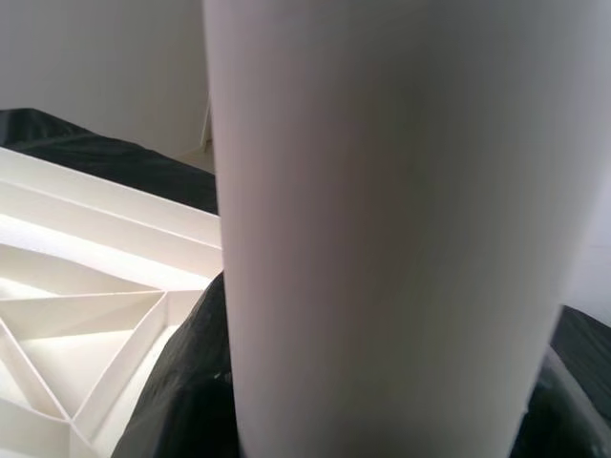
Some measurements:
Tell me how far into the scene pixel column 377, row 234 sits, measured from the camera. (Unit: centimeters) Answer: 4.7
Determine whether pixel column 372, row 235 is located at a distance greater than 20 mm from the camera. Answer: Yes.
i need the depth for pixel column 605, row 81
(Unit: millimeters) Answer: 45
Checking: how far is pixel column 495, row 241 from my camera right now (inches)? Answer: 1.9
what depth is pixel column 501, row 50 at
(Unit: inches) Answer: 1.6
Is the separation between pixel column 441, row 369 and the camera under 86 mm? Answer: Yes.
